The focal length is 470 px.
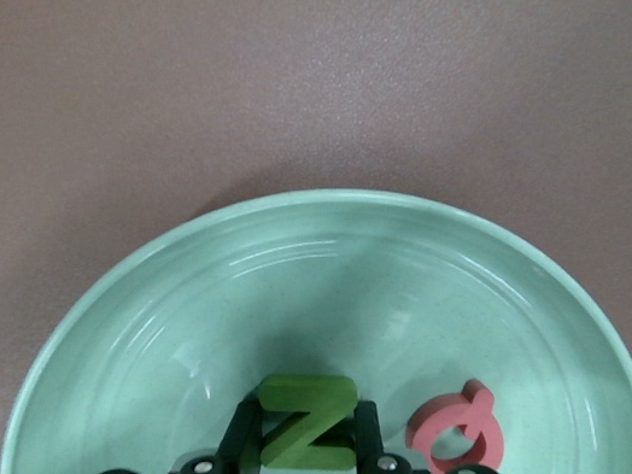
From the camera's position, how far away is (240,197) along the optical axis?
151 mm

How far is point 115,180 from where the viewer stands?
0.150 meters

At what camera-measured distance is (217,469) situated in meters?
0.114

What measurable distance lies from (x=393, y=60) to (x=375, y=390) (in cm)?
10.8

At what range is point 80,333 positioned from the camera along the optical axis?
133mm

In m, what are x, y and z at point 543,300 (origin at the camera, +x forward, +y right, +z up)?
(0.138, 0.069, -0.020)

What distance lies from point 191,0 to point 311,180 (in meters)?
0.064

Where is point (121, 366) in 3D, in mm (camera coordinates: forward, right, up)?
(149, -62, -41)

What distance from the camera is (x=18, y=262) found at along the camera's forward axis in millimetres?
153

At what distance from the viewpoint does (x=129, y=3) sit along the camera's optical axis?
0.143 metres

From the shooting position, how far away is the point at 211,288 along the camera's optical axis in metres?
0.148

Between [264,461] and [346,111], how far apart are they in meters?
0.116

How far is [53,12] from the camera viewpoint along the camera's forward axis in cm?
14.3

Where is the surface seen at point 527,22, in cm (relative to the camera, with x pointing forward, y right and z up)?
(14.4, 6.6, 6.7)

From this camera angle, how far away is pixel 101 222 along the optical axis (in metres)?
0.152

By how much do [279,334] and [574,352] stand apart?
0.095 metres

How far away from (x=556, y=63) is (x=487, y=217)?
5.3 cm

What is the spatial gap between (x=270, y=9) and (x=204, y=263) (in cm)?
7.9
